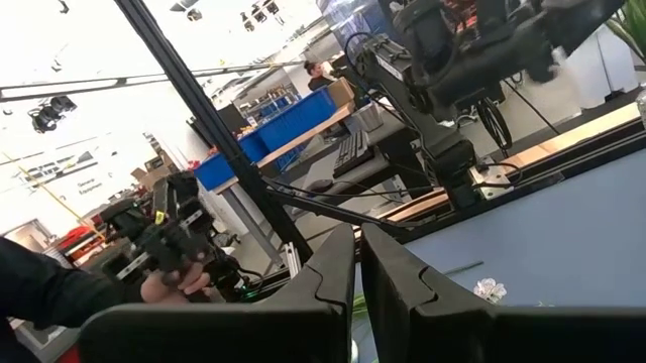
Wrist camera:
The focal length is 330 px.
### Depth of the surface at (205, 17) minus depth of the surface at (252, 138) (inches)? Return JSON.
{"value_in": 66.8}

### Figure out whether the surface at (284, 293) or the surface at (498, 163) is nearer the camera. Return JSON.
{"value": "surface at (284, 293)"}

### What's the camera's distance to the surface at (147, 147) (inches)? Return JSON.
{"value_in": 162.4}

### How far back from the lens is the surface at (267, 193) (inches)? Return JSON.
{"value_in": 26.9}

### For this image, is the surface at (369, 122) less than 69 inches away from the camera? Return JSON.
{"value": true}

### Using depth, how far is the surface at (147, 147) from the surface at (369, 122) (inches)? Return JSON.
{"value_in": 153.0}

